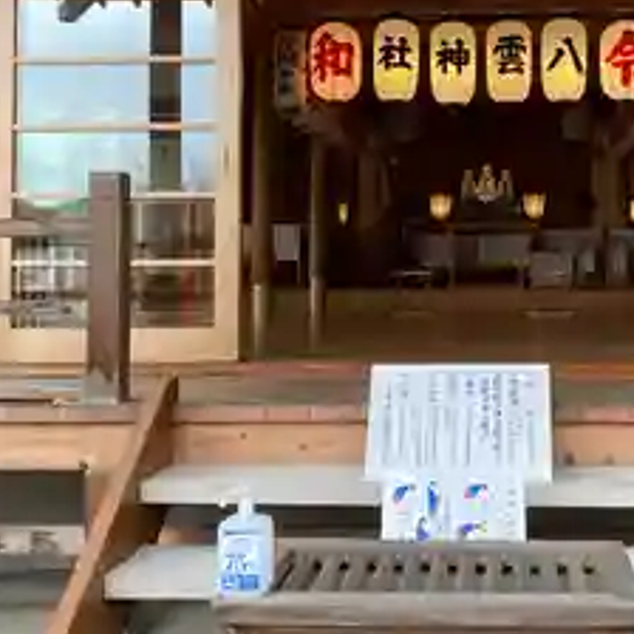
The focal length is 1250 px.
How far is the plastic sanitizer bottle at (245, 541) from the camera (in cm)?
248.6
